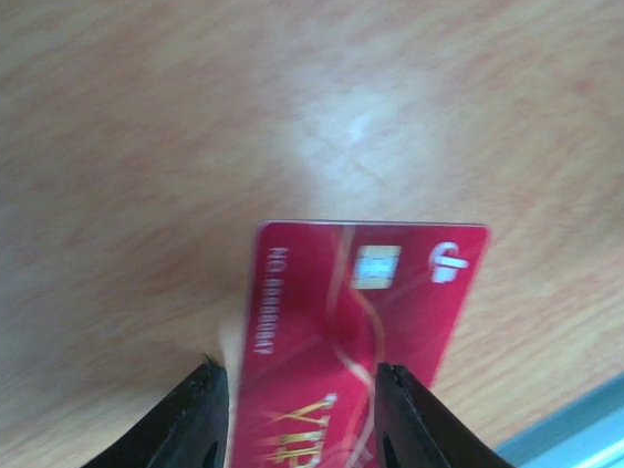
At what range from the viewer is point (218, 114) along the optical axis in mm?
69

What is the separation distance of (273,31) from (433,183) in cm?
4.3

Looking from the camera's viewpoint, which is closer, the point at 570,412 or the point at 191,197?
the point at 191,197

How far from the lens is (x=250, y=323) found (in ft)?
0.297

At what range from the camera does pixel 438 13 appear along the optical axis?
72mm

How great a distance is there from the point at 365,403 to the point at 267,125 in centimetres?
7.9

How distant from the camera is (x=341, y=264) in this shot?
3.56 inches

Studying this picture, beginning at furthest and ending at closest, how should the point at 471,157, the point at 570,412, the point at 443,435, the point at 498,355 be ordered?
1. the point at 570,412
2. the point at 498,355
3. the point at 471,157
4. the point at 443,435

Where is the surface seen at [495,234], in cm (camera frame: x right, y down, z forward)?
(4.2, 0.0, 10.0)

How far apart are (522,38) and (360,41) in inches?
1.25

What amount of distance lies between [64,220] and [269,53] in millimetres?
43

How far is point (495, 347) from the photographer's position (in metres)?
0.120

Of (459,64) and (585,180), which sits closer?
(459,64)

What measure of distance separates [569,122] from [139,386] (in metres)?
0.106

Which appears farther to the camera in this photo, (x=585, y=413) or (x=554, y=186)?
(x=585, y=413)

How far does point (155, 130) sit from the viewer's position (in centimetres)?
6.8

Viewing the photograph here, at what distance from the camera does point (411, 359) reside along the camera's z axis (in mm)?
111

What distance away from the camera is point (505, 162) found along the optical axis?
91mm

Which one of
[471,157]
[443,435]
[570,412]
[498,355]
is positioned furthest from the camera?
[570,412]

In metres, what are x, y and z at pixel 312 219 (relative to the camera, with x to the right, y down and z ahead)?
(0.000, -0.003, 0.084)

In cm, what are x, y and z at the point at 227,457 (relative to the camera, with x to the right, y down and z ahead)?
(-2.2, 5.7, 10.9)

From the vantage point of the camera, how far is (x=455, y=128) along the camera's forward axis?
0.084 metres
